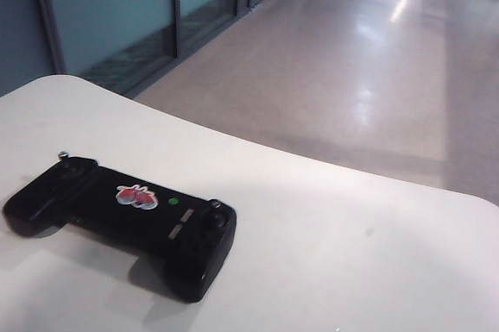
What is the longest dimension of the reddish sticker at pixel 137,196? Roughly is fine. 43 millimeters
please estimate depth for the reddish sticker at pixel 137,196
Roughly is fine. 417 millimeters
